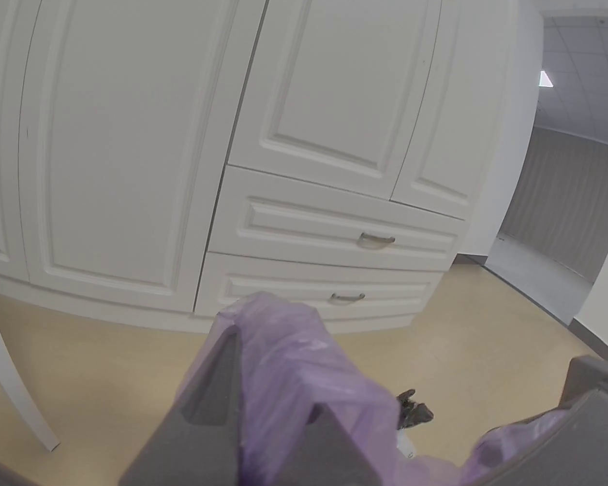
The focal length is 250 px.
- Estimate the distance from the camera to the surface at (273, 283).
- 592 millimetres.
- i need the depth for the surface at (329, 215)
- 549 millimetres.
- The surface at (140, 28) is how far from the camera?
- 246 millimetres.
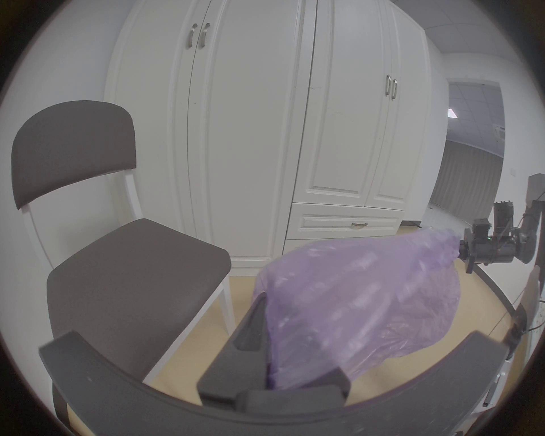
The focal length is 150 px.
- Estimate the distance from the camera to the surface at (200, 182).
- 498 millimetres.
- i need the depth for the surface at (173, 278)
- 216 millimetres.
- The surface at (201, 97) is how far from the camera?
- 362 millimetres.
